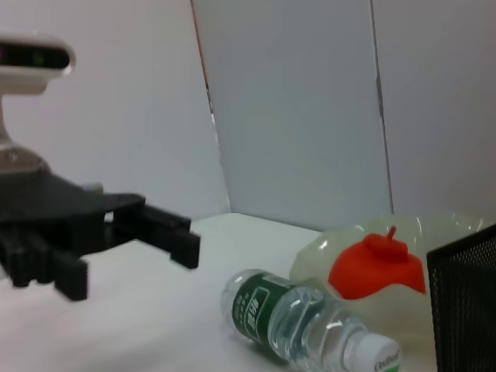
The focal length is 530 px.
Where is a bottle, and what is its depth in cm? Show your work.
Pixel: (299, 325)
Opposite edges: (289, 366), (331, 296)
Apparent size = √((331 - 289)² + (366 - 296)²) = 82 px
True size ≈ 6.1 cm
Depth = focal length · true size / apparent size = 530 · 6.1 / 82 = 39.4 cm
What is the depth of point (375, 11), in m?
0.588
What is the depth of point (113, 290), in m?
0.663
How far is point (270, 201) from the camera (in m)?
0.865
